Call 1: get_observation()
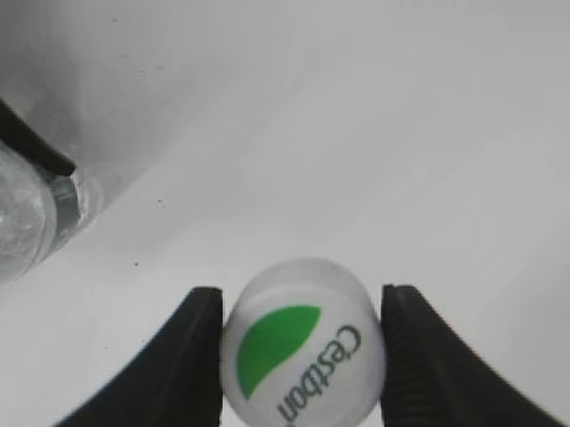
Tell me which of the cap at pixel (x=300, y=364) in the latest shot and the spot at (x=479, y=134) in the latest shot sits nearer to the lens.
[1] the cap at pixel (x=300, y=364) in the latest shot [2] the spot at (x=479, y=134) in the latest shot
1
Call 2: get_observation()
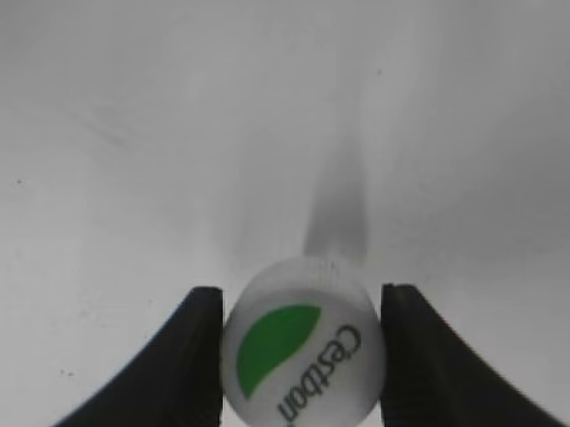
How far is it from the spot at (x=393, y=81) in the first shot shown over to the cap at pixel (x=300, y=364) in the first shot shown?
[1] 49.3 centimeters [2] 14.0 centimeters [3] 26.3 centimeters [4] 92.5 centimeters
3
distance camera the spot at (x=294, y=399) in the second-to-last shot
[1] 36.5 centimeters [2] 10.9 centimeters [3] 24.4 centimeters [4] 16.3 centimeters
2
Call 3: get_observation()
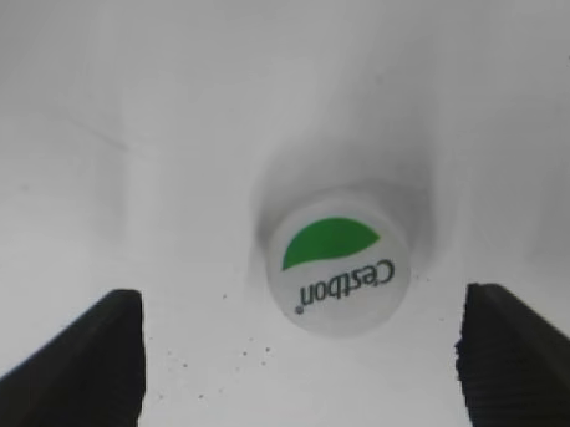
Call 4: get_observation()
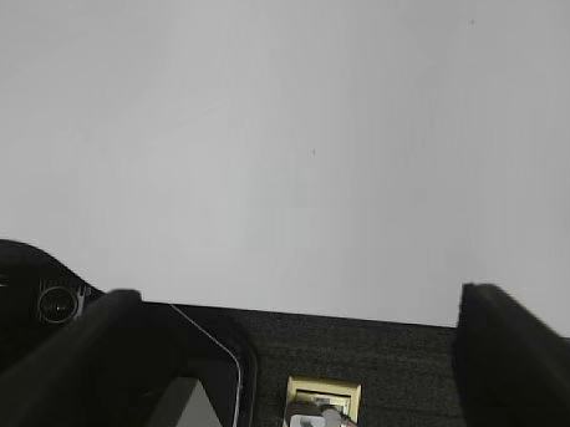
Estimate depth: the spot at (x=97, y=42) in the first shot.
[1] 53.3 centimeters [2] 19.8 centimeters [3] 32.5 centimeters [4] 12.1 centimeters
3
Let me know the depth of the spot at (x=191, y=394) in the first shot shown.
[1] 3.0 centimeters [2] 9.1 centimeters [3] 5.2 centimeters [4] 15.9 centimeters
2
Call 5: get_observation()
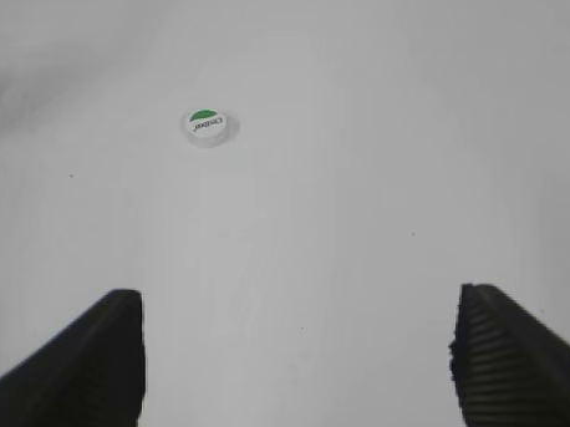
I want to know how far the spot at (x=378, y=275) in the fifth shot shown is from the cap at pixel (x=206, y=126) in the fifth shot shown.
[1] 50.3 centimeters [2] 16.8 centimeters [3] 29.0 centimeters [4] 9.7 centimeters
2
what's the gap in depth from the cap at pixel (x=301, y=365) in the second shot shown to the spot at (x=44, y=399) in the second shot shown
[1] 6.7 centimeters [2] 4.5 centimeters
2
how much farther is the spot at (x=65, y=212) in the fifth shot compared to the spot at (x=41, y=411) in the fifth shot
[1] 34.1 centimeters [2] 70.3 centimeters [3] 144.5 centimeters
1
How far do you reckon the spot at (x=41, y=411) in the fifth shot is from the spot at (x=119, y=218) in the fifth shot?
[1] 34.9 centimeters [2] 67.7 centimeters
1
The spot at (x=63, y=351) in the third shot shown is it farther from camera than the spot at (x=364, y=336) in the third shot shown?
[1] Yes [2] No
2
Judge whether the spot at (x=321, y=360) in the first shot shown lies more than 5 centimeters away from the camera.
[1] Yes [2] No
1
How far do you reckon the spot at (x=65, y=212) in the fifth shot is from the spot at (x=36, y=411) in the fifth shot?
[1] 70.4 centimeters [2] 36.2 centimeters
2
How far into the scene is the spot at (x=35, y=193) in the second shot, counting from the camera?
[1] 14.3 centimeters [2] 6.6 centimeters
1
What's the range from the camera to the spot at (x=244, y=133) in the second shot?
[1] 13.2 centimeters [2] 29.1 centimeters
1
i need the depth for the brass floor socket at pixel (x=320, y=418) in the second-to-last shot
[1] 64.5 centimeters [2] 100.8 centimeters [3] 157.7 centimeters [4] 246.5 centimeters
2
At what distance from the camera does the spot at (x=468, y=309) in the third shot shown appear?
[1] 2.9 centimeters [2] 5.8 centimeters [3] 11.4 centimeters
3
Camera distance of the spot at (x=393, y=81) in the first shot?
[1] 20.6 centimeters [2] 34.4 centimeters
2
